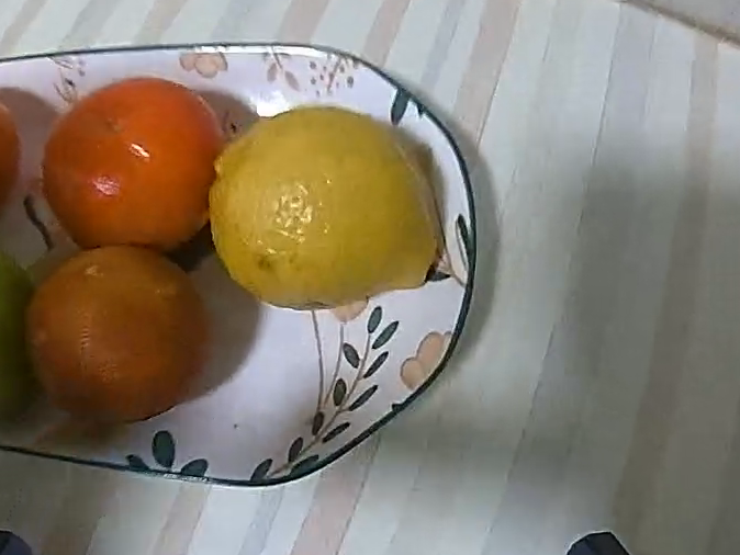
### if the fingers only open to 0.031 meters, is the brown fruit at (114, 324) too wide for them? Yes or no?
Yes

### If the camera stays put, does the brown fruit at (114, 324) need to go right or left to end up horizontally centred?
Right

